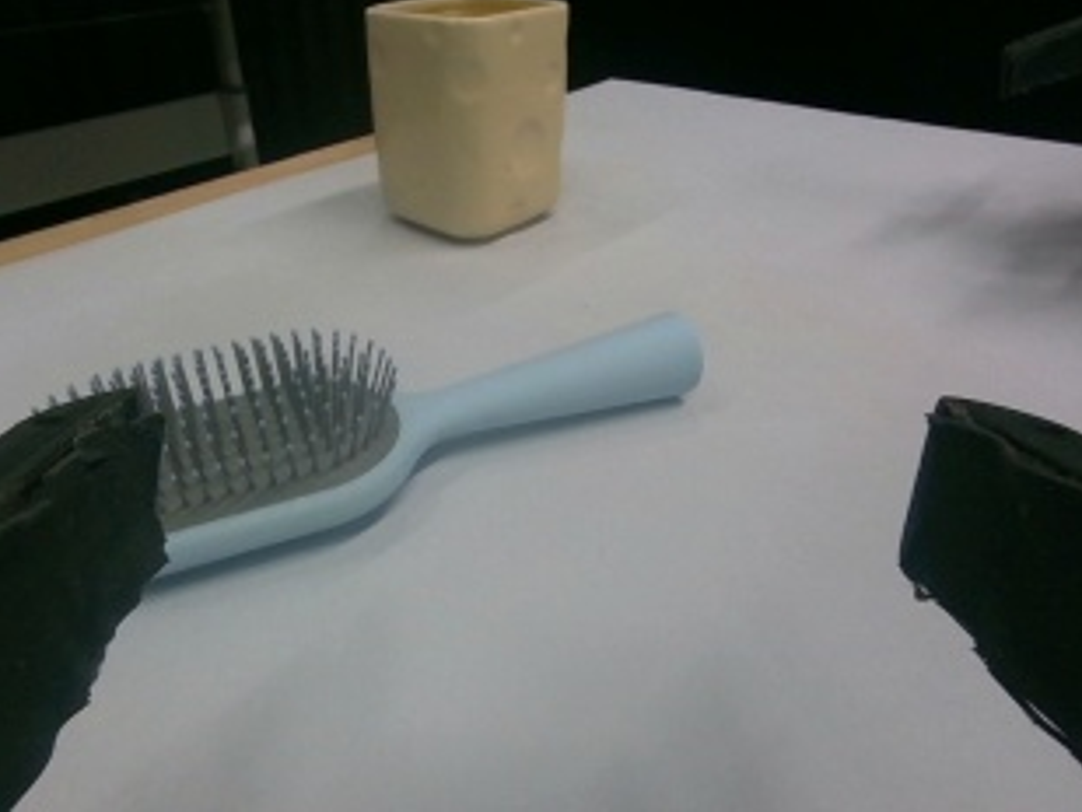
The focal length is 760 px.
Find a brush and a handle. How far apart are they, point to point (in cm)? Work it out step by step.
Brush: pixel (302, 439), depth ≈ 22.1 cm
Handle: pixel (632, 365), depth ≈ 26.2 cm
Offset in the image plane ≈ 10.8 cm
Depth offset = 26.2 − 22.1 = 4.1 cm
Total distance = √(offset in the image plane² + depth offset²) = √(10.8² + 4.1²) = 11.6 cm
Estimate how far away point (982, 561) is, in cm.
7.7
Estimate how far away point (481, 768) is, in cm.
16.6
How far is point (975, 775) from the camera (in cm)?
16.2
